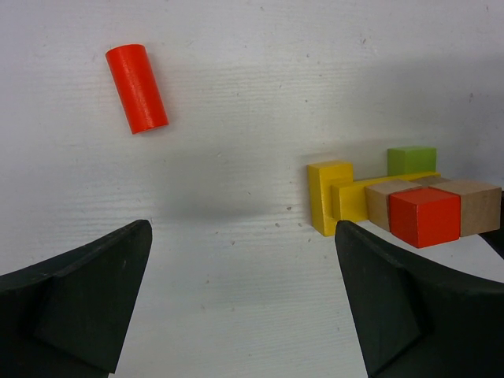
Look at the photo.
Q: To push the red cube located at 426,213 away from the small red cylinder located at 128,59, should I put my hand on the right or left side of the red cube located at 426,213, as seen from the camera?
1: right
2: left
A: 2
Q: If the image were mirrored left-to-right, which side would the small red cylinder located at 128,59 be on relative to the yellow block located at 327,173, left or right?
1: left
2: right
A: 2
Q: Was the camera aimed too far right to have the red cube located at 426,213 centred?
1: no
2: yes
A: 1
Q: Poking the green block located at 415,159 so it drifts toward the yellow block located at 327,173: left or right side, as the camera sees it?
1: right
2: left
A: 1
